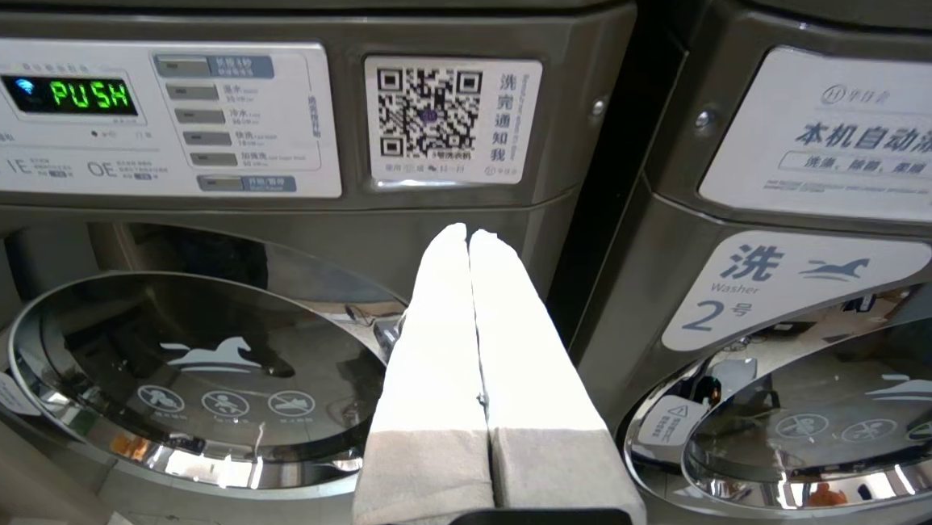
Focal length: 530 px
### To move the green PUSH display off the picture by the shortest route, should it be slid right or left?
left

### In a horizontally flipped print of this photo, which half, right or left, should you tell a friend to check for the green PUSH display?
right

